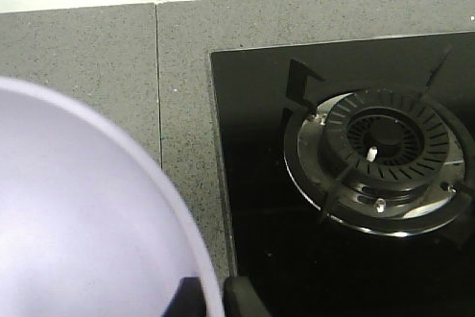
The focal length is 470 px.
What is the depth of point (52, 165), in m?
0.147
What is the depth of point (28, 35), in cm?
57.0
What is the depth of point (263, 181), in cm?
43.2
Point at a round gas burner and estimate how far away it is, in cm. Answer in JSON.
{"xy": [377, 159], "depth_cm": 42.6}
